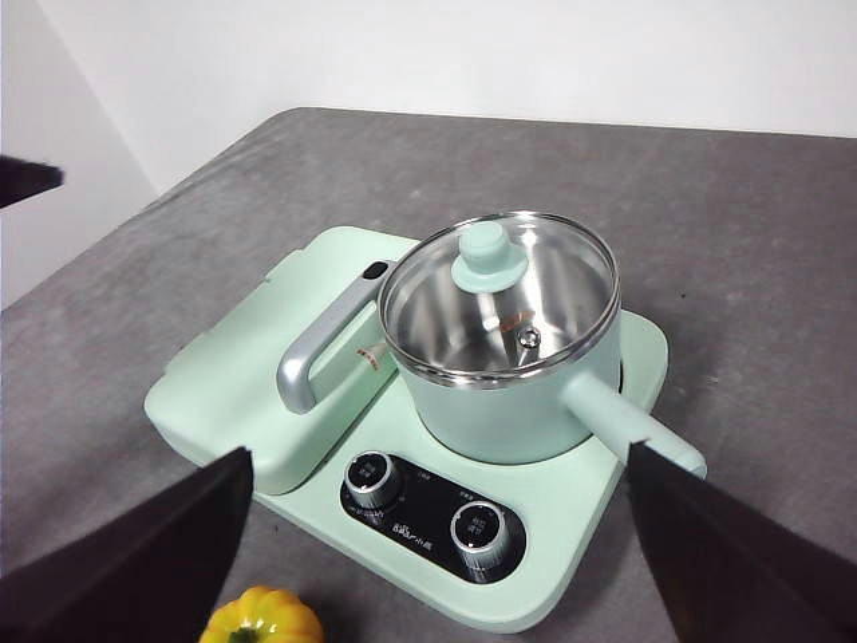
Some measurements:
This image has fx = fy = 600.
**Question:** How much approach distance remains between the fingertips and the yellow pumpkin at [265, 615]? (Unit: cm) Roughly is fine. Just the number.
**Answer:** 17

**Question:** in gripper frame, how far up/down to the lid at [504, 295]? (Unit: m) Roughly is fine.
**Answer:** 0.05 down

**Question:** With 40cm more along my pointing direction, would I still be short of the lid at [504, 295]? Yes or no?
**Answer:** no

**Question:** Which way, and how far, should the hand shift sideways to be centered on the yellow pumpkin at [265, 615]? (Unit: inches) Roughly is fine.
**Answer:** 4 to the left

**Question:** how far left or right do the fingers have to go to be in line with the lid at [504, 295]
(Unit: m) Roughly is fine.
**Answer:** 0.04 to the right

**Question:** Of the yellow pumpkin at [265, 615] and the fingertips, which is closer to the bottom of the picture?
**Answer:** the yellow pumpkin at [265, 615]

